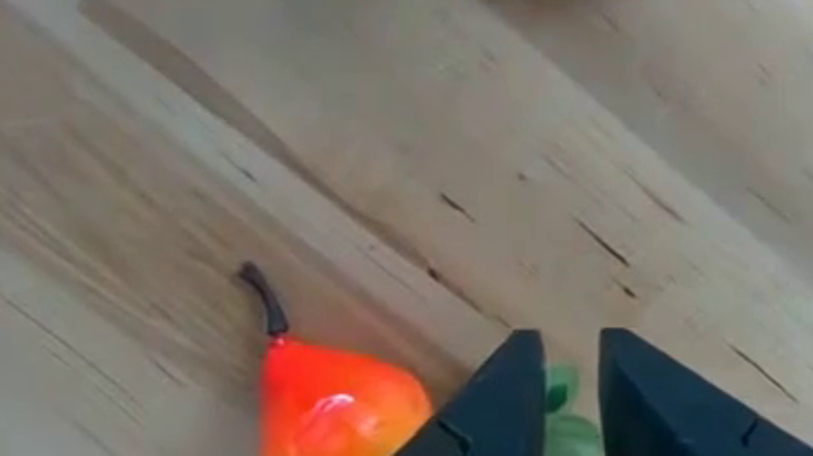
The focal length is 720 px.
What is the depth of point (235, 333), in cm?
13.6
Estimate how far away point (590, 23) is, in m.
0.134
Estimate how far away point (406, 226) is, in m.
0.136
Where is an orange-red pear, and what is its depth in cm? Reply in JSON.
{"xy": [322, 434], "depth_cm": 11.8}
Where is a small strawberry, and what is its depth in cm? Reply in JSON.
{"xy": [561, 395], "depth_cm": 14.4}
